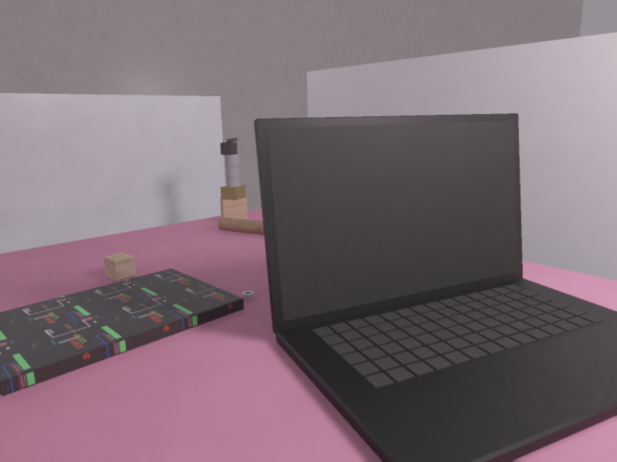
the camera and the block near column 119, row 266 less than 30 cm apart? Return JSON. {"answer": false}
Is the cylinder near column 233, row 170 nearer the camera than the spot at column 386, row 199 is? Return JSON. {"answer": false}
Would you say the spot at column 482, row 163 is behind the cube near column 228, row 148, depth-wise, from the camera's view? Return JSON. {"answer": false}
